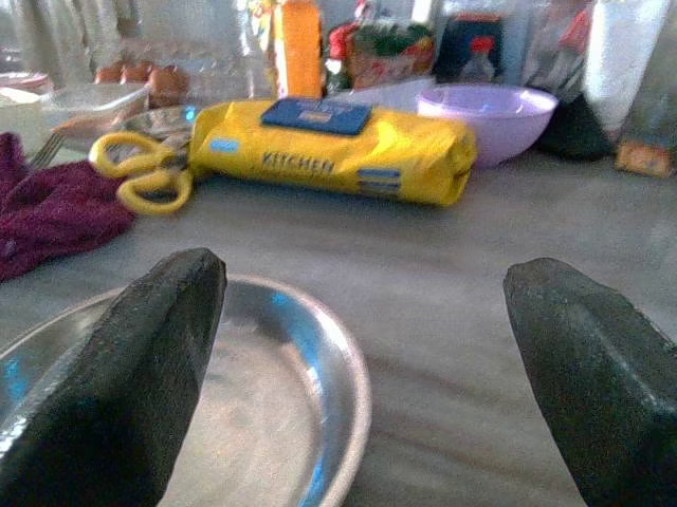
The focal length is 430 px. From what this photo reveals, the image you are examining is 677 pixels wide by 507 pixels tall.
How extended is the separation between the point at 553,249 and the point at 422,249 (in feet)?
0.311

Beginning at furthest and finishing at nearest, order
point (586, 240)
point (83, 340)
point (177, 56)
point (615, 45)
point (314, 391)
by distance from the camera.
point (177, 56), point (615, 45), point (586, 240), point (314, 391), point (83, 340)

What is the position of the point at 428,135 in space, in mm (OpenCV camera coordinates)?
(71, -89, 336)

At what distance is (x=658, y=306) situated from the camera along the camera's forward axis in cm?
25.2

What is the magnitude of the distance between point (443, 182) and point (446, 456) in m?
0.209

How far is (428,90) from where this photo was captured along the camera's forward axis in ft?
1.608

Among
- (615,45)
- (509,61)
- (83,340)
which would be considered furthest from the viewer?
(509,61)

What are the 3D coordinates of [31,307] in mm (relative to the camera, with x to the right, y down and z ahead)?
(-183, 35, 254)

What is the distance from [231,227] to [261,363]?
16.6 centimetres

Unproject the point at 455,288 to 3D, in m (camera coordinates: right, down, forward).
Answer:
(0.073, 0.025, 0.268)

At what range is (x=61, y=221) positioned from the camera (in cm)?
29.0

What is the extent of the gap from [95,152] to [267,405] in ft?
0.769

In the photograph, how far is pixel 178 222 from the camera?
0.345m

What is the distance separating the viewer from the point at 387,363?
8.43 inches

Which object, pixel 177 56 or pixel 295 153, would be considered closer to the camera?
pixel 295 153

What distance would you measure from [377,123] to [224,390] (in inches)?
10.52

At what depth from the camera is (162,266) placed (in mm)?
81

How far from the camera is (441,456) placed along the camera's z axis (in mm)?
172

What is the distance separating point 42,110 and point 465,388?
1.520ft

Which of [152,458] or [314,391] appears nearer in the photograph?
[152,458]

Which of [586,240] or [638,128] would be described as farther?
[638,128]

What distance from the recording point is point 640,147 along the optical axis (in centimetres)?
47.7

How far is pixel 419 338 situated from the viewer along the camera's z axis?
23.0cm
